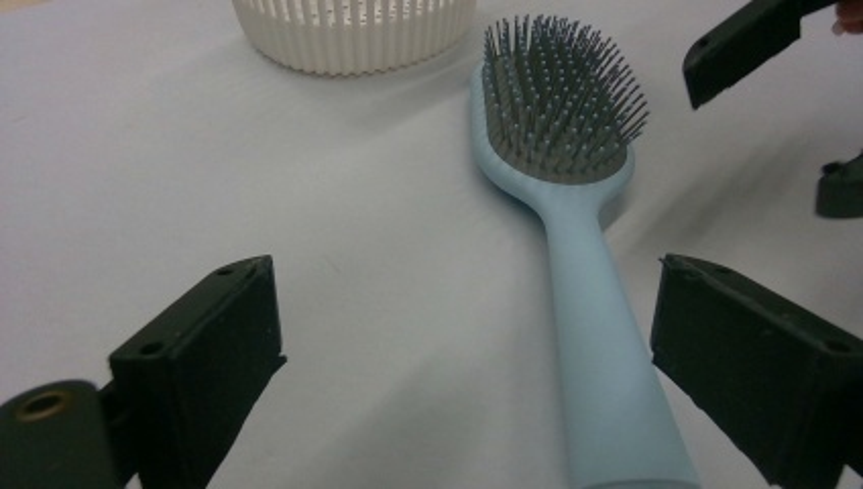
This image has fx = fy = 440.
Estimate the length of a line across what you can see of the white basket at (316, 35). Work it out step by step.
Physical span ≈ 12.3 cm
Edge pixels: (249, 37), (458, 37)
Apparent span = 458 - 249 = 209 px
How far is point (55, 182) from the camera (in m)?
0.190
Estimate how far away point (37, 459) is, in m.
0.048
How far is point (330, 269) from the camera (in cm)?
17.1
